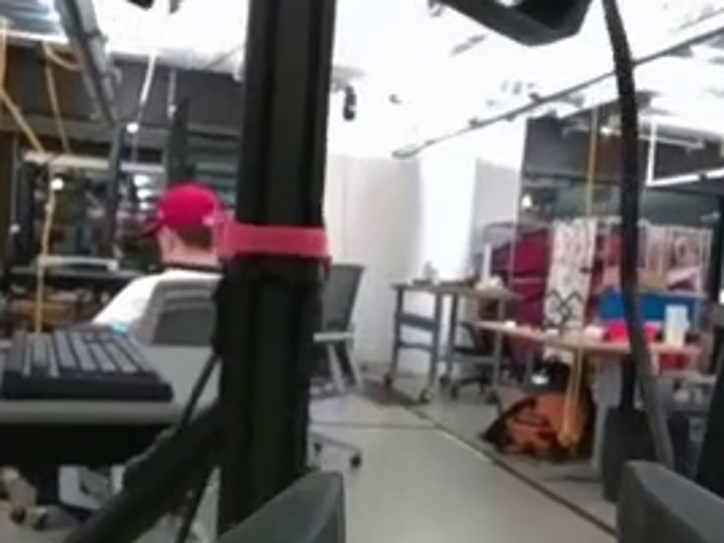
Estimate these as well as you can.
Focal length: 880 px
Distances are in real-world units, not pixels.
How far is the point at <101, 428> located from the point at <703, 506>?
It comes to 0.788 m.
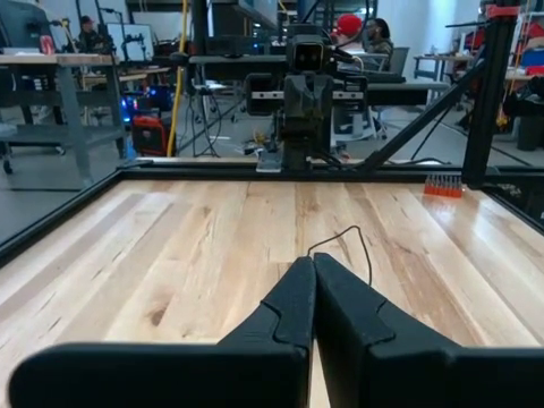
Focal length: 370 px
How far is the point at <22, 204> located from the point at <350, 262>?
It comes to 2.868 m.
